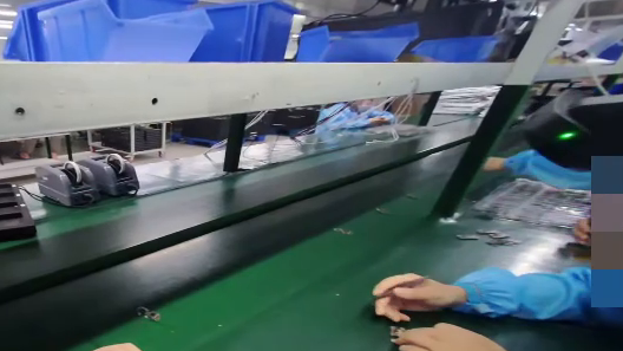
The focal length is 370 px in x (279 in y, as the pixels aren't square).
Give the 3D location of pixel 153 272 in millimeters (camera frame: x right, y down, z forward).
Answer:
(-283, 249, 687)

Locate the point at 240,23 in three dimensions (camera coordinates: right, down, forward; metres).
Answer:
(-0.132, -0.365, 0.780)

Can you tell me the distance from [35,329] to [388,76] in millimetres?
658

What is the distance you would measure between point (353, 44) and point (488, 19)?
728 millimetres

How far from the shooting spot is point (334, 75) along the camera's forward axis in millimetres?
466

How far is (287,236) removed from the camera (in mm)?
997

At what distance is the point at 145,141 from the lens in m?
4.025

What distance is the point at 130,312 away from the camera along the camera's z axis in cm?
52.2

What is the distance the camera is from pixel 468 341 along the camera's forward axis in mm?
563

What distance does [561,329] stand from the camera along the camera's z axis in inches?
29.66

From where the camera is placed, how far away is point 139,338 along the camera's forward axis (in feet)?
1.516

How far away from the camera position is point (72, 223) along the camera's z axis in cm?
88.2

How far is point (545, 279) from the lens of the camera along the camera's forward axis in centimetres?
79.9

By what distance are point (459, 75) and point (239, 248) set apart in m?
0.557

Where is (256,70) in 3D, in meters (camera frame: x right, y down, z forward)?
(-0.046, -0.114, 0.349)

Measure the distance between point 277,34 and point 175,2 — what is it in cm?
27.2
